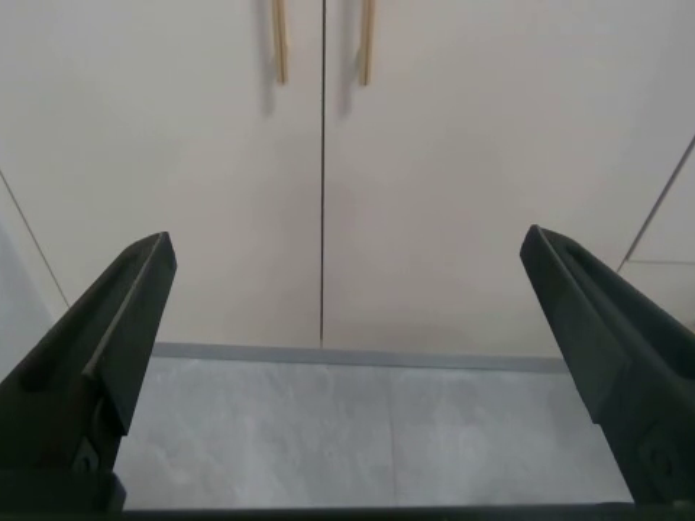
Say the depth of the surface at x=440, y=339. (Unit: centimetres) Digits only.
71.7
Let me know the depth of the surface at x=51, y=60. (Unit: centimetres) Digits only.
43.6
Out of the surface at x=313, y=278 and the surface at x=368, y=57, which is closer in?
surface at x=368, y=57
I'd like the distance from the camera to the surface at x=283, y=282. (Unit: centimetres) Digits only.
63.7
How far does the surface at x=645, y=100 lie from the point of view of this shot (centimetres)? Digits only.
47.2
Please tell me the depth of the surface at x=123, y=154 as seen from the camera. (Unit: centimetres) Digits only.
50.4
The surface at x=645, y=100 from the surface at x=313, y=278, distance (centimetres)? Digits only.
41.3
